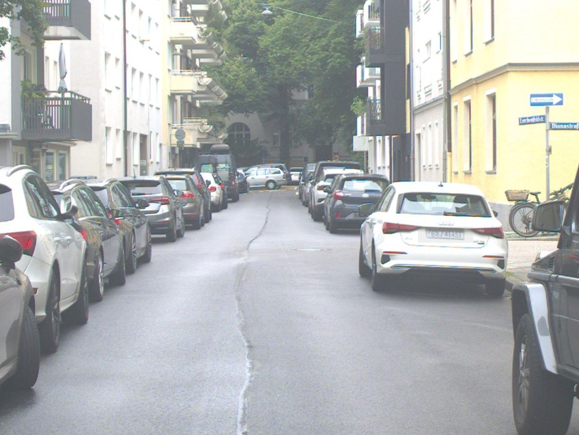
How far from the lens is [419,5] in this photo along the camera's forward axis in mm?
69646

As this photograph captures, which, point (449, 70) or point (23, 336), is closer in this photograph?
point (23, 336)

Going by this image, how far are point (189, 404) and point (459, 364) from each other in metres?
3.65

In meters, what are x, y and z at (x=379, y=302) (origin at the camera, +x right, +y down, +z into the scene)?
(1.07, 1.00, 20.22)

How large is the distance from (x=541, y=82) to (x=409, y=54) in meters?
29.6

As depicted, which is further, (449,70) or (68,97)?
(449,70)

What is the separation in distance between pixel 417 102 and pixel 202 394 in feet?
191

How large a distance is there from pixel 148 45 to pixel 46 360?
208 ft

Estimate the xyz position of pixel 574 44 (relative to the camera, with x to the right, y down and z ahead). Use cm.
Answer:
(672, -404, 4018)

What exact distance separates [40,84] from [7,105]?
70.6 inches

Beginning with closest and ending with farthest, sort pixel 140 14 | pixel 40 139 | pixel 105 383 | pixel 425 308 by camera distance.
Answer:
1. pixel 105 383
2. pixel 425 308
3. pixel 40 139
4. pixel 140 14

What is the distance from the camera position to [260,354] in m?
14.5

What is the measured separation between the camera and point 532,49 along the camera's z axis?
40132mm

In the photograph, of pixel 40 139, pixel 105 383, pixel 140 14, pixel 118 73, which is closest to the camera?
pixel 105 383

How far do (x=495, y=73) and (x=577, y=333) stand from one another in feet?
121

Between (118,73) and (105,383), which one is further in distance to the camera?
(118,73)

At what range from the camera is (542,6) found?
4012cm

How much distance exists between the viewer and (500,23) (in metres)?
44.3

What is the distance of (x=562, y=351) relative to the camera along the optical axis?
977 centimetres

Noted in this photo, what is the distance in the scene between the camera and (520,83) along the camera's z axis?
1613 inches

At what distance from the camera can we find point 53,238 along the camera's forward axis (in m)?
14.4

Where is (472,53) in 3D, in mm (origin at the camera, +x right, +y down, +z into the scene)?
(5590, -4975, 52081)

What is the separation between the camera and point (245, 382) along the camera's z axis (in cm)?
1267
